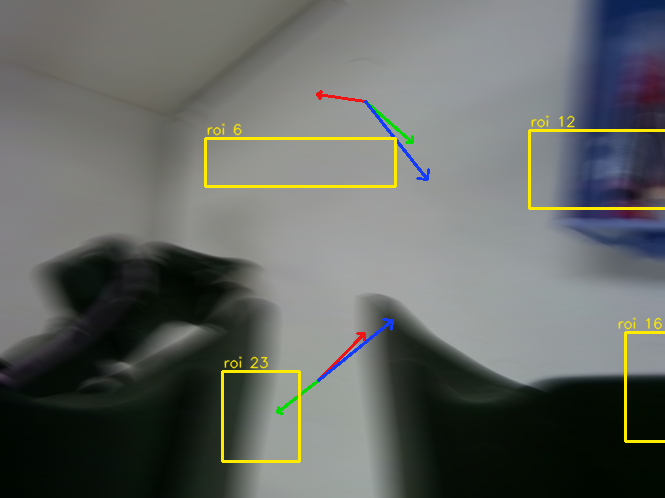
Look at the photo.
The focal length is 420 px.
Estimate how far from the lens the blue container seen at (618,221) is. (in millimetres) 221 mm
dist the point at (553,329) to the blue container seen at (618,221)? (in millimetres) 111 mm
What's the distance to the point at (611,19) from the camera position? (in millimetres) 272 mm
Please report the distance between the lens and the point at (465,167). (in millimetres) 376 mm
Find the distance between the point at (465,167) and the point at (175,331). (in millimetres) 588 mm
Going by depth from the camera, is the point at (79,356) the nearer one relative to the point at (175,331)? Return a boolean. true
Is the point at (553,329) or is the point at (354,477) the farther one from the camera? the point at (354,477)
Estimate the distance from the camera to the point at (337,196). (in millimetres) 493 mm
